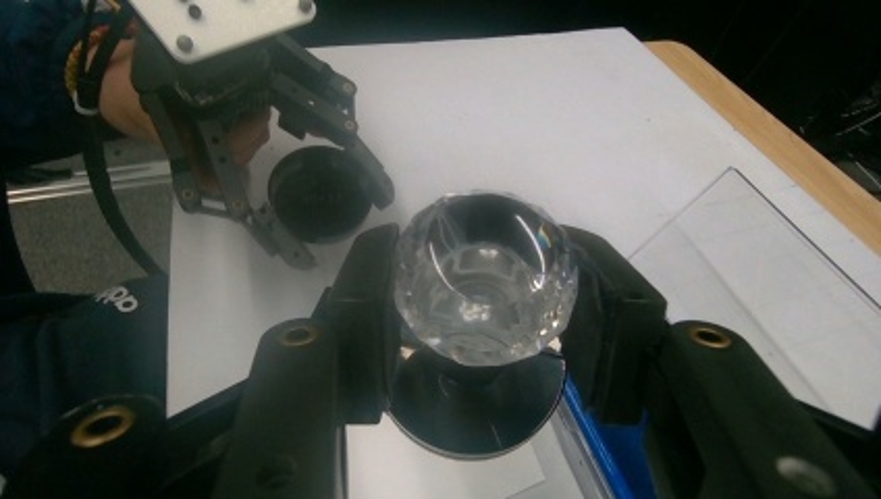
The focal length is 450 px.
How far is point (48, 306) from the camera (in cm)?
30.6
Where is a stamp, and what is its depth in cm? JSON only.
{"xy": [487, 273], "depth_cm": 8.8}
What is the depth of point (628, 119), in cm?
42.5
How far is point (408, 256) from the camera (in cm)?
8.8
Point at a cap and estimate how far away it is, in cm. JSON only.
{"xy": [321, 194], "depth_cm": 24.0}
